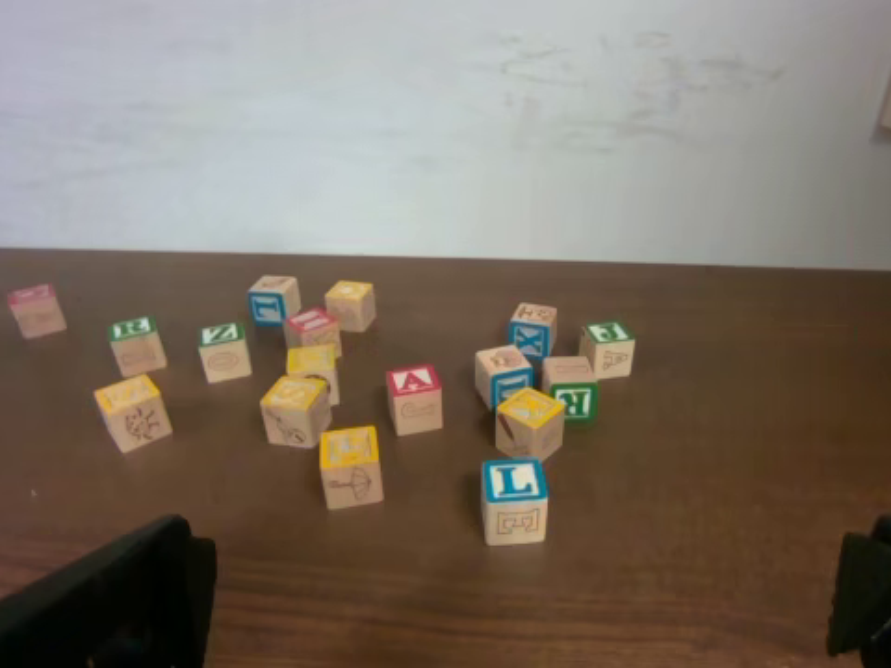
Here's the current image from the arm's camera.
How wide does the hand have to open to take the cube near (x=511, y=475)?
3.2 cm
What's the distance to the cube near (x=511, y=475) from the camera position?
30.4 cm
